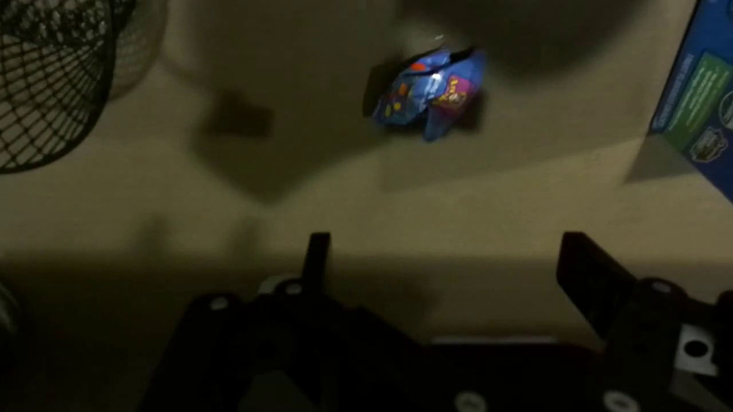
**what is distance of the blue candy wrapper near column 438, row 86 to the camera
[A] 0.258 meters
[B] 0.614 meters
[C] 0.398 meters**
[A] 0.258 meters

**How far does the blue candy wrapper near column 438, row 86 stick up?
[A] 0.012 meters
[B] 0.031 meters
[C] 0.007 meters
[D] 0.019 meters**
[B] 0.031 meters

